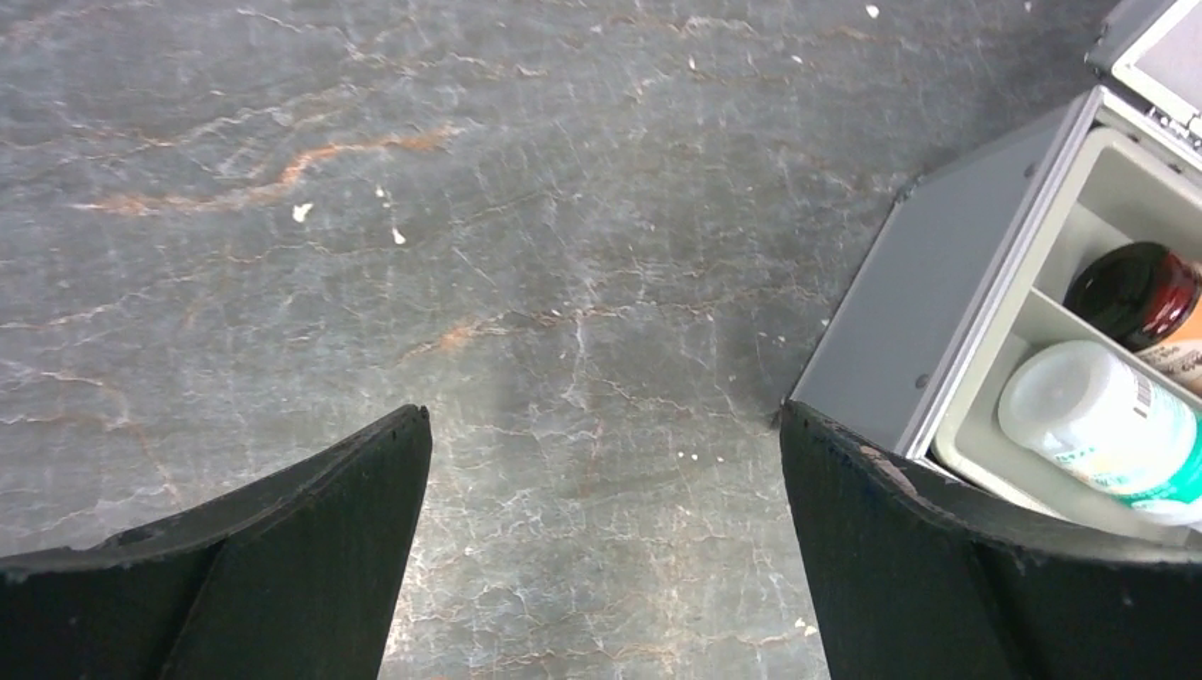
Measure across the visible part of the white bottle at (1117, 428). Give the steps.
Real size ≈ 4.3 cm
Edges: (1086, 482), (1147, 377)
Size in the image = √((1147 − 1086)² + (482 − 377)²) = 121 px
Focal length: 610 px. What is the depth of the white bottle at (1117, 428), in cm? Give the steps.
Depth = focal length × real size / size in the image = 610 × 4.3 / 121 = 21.7 cm
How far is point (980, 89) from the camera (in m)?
0.348
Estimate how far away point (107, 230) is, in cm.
28.4
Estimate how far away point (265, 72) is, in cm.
29.7
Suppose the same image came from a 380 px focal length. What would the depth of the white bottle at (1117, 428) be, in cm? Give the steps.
Depth = focal length × real size / size in the image = 380 × 4.3 / 121 = 13.5 cm
